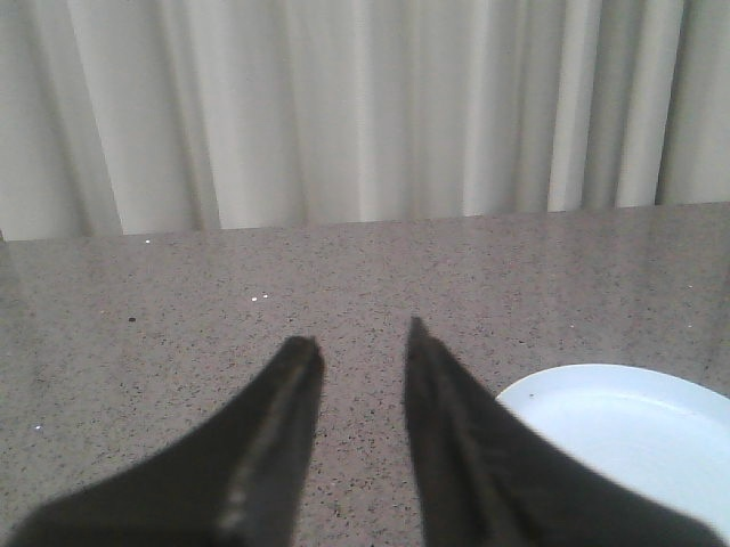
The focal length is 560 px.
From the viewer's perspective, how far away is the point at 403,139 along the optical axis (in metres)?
0.699

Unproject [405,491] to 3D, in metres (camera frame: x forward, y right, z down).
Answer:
(0.338, 0.024, 0.147)

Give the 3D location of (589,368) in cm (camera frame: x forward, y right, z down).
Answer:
(40.7, 16.1, 8.7)

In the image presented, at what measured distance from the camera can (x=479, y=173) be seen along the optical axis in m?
0.701

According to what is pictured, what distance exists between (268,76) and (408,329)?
36.0cm

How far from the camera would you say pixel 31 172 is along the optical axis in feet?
2.309

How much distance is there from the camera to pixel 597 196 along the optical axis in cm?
72.6

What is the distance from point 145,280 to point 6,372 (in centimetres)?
16.5

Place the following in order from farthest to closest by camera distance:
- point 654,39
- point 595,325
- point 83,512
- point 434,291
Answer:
point 654,39, point 434,291, point 595,325, point 83,512

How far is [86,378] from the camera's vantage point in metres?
0.461

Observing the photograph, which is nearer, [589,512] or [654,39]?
[589,512]

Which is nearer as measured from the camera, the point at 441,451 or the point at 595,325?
the point at 441,451

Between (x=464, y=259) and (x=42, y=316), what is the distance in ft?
1.429

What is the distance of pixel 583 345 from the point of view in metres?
0.461

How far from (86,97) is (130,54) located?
2.93 inches

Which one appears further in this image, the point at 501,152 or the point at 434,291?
the point at 501,152

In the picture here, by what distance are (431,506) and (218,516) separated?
4.9 centimetres

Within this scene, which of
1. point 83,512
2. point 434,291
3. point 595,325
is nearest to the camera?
point 83,512

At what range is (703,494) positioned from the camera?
1.064ft

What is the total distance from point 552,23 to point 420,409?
2.096ft

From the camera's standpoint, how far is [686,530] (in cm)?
6.1

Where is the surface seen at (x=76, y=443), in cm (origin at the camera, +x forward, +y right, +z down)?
(39.5, -20.2, 13.7)

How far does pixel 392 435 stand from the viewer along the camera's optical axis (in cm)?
38.1
